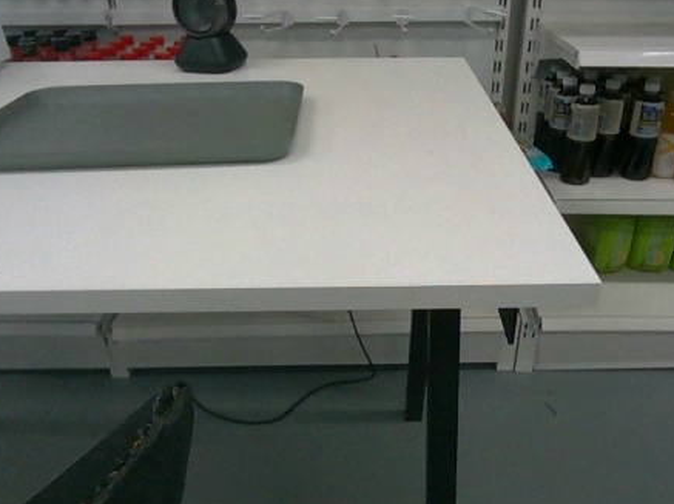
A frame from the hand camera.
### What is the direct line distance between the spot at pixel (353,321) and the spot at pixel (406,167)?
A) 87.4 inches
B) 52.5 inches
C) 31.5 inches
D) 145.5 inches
C

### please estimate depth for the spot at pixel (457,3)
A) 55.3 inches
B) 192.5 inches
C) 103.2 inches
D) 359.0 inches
A

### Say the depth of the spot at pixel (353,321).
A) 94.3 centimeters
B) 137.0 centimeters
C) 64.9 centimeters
B

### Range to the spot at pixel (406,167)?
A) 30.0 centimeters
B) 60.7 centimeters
B

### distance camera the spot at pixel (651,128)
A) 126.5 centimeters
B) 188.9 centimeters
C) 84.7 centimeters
A

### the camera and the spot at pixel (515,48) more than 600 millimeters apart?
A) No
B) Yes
B

